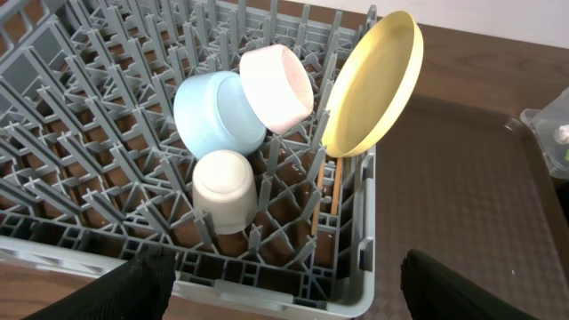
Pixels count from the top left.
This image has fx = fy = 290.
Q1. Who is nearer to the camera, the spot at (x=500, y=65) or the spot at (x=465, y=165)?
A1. The spot at (x=465, y=165).

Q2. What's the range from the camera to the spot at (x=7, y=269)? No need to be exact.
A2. Roughly 31 cm.

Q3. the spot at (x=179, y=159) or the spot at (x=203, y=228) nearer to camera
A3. The spot at (x=203, y=228).

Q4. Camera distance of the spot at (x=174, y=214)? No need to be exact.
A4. Roughly 35 cm.

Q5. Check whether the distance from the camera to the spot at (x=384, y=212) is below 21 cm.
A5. No.

